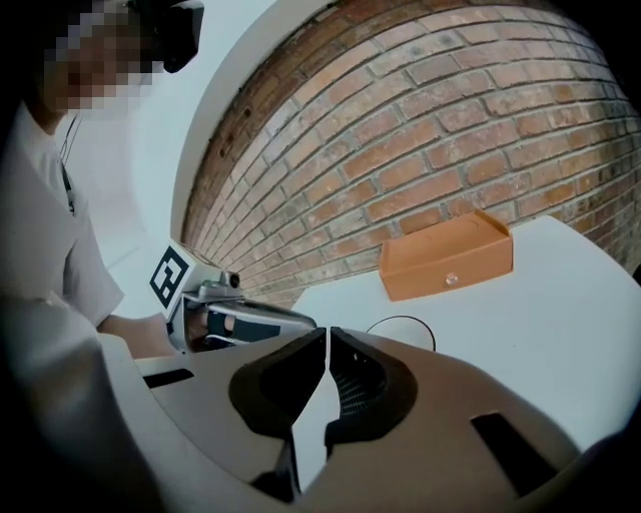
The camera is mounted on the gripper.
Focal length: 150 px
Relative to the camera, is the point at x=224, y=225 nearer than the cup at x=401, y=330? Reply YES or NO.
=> NO
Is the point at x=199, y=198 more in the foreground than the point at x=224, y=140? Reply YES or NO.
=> NO
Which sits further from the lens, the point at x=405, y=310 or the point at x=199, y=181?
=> point at x=199, y=181
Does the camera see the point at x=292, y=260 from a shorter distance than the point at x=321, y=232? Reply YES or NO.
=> NO
